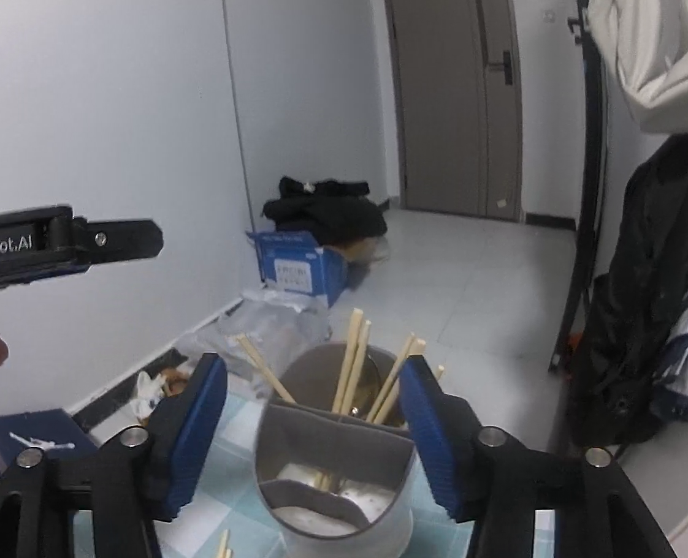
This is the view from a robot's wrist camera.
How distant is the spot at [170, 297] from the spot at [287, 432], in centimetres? 102.0 cm.
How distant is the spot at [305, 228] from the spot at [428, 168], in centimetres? 146.1 cm.
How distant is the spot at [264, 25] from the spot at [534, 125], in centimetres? 165.4 cm.
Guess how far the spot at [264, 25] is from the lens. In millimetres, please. 1266 mm.
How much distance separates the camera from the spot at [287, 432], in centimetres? 25.6 cm.
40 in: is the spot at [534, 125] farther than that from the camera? Yes.
